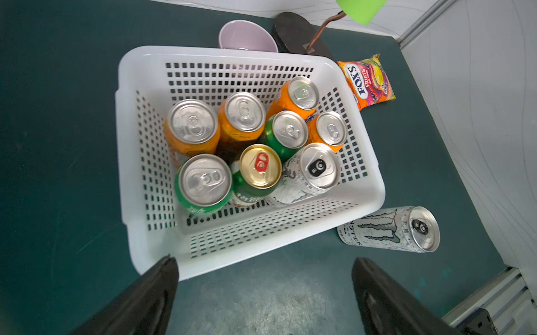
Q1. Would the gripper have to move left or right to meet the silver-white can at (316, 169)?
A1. right

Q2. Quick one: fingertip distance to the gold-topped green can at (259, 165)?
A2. approximately 141 millimetres

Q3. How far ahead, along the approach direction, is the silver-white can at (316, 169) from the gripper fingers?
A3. approximately 127 millimetres

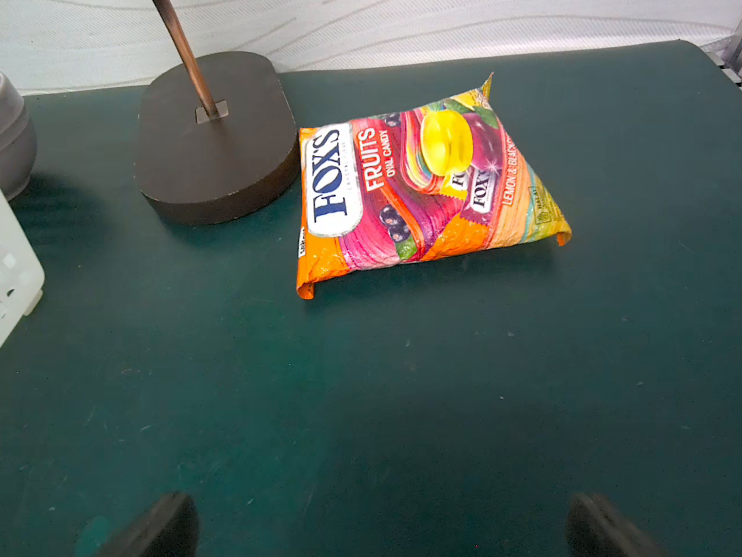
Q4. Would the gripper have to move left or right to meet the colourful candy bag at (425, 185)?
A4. right

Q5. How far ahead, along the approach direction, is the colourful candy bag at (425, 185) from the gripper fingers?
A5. approximately 170 millimetres

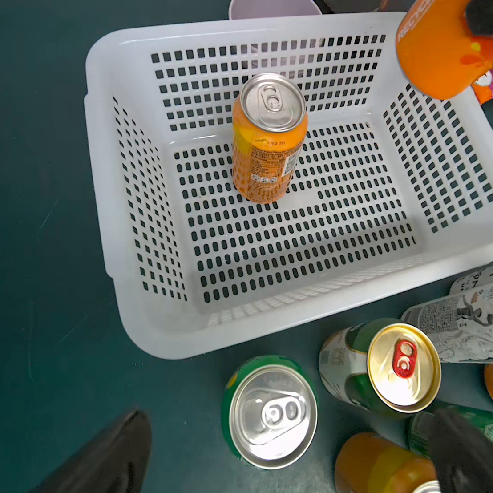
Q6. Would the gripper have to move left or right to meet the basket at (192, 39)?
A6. left

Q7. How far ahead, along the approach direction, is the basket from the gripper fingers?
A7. approximately 265 millimetres

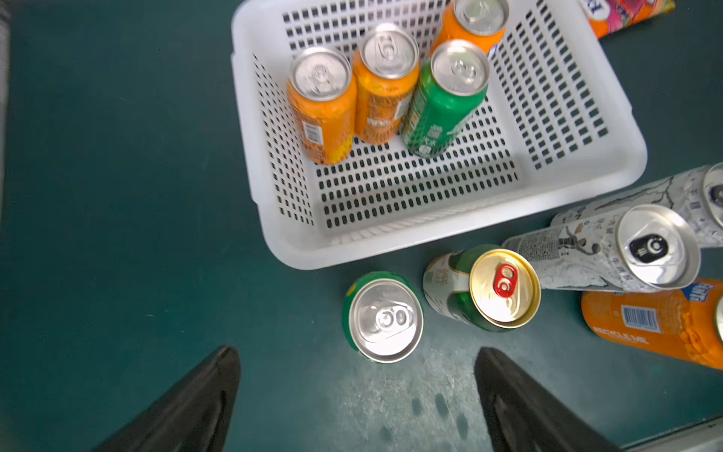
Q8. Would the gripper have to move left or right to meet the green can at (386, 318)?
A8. right

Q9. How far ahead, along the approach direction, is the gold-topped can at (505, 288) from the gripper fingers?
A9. approximately 85 millimetres

